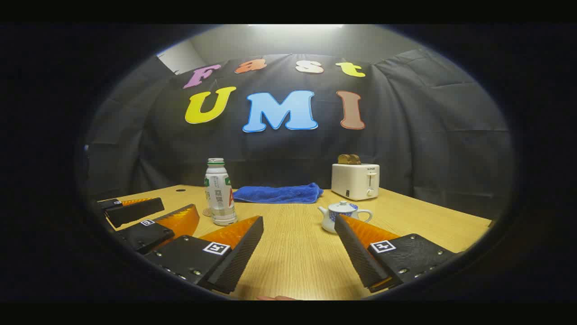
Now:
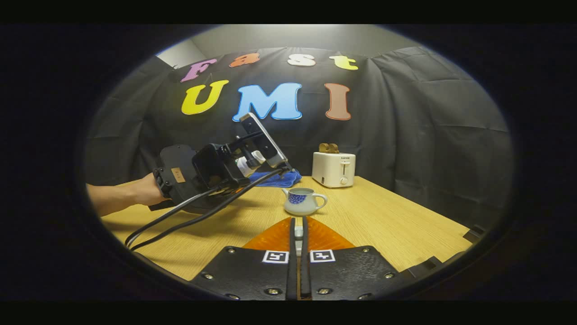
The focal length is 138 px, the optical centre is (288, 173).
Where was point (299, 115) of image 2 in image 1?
[315, 125]
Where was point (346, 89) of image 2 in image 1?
[357, 97]
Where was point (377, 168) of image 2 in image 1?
[395, 176]
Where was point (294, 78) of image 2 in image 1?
[304, 85]
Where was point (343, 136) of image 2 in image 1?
[358, 146]
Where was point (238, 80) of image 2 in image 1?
[246, 87]
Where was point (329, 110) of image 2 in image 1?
[344, 119]
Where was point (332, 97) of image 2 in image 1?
[345, 106]
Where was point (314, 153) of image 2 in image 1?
[333, 165]
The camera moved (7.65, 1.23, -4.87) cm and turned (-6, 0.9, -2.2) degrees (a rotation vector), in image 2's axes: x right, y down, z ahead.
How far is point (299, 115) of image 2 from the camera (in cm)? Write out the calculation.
Same point in image 1: (315, 125)
Lens distortion: too large to triangulate
Depth ≈ 63.9 cm
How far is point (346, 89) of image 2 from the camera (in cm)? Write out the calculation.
Same point in image 1: (357, 97)
Lens distortion: too large to triangulate
Depth ≈ 59.7 cm
